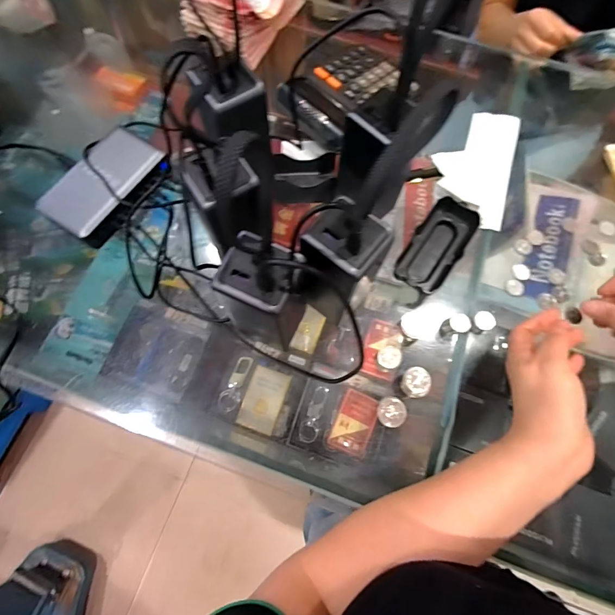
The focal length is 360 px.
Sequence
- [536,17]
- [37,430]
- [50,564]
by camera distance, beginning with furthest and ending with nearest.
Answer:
[37,430] > [50,564] > [536,17]

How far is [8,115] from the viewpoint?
22.27 inches

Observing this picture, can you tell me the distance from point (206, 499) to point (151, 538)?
0.207m

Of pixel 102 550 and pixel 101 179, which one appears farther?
pixel 102 550

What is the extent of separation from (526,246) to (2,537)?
5.443 ft

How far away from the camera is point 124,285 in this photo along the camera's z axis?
54.3 cm

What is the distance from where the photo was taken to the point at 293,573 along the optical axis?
26.4 cm

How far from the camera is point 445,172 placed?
40.7 centimetres

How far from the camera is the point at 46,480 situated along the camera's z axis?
1.229 metres

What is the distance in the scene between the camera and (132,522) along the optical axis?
1175mm

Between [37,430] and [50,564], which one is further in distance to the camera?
[37,430]

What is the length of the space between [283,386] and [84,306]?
0.317 meters

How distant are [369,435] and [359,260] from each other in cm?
34.5

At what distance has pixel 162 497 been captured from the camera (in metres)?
1.190

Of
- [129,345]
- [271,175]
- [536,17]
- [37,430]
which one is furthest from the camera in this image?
[37,430]

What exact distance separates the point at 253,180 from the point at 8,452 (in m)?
1.452

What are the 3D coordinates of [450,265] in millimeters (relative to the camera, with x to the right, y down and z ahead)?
(149, -44, 372)

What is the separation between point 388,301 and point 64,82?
693 mm

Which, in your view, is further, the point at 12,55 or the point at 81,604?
the point at 81,604

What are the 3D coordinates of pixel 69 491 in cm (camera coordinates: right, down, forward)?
(-82.6, 64.1, 123.6)

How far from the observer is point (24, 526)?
3.842 ft

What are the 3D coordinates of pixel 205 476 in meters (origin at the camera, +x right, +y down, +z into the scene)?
(-0.347, 0.572, 1.205)

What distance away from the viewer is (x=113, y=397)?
20.47 inches
